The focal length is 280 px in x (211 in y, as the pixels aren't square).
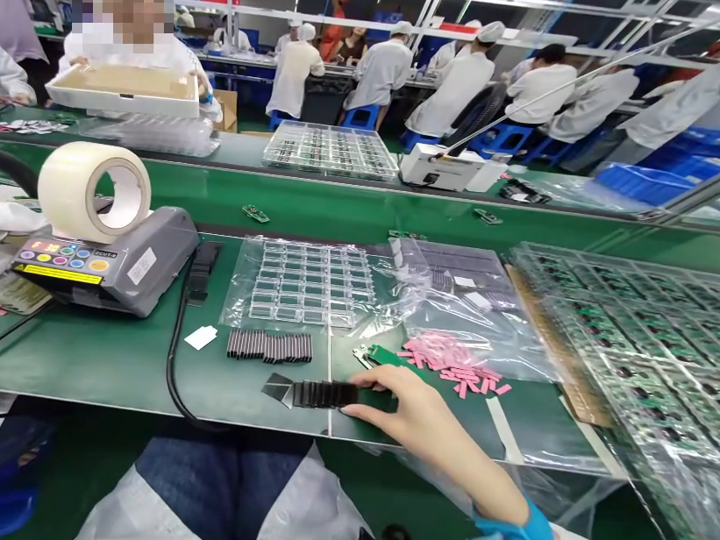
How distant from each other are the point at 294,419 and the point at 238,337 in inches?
4.83

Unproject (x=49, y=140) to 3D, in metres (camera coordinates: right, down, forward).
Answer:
(-0.823, -0.477, 0.515)

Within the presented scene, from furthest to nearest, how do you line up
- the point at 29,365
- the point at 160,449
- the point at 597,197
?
1. the point at 597,197
2. the point at 160,449
3. the point at 29,365

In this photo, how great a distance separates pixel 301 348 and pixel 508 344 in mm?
279

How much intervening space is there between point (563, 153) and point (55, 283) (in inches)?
210.54

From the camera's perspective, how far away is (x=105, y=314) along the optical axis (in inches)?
10.76

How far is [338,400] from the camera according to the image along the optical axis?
314 millimetres

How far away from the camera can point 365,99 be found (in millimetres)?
2985

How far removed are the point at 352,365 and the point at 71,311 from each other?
1.203 feet

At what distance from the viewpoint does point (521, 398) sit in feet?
1.349

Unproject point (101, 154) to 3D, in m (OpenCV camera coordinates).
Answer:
(-0.205, -0.127, 0.168)

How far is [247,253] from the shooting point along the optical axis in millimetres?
430

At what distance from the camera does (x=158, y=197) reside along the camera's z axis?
2.392 feet

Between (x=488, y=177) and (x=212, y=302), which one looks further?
(x=488, y=177)

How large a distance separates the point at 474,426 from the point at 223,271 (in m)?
0.389

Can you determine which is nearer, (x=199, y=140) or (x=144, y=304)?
(x=144, y=304)

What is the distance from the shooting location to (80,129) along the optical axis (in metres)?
0.570

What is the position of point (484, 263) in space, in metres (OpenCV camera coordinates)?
(0.193, -0.015, 0.560)

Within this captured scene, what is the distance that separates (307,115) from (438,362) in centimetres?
344.6

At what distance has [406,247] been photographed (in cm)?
52.6

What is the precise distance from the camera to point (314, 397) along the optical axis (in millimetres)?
307

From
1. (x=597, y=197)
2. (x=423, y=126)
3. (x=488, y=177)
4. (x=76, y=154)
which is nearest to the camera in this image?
(x=76, y=154)

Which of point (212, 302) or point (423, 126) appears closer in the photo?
point (212, 302)
